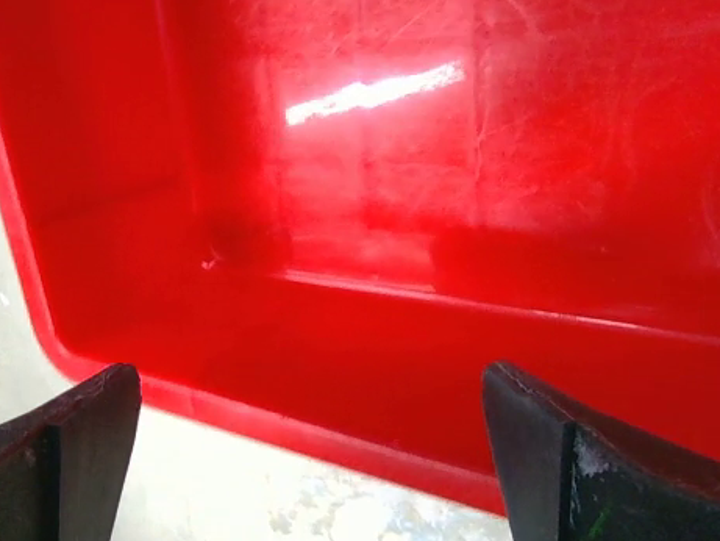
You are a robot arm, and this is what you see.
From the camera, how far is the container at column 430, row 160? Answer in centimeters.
Estimated at 20.2 cm.
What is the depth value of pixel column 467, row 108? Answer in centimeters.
Somewhere near 19.2 cm.
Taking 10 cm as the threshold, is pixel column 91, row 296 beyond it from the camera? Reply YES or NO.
YES
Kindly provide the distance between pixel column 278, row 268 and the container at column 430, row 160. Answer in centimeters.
The distance is about 7.5 cm.
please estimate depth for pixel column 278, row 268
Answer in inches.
Looks like 9.5 in.
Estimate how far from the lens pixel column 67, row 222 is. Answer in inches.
7.9 in.
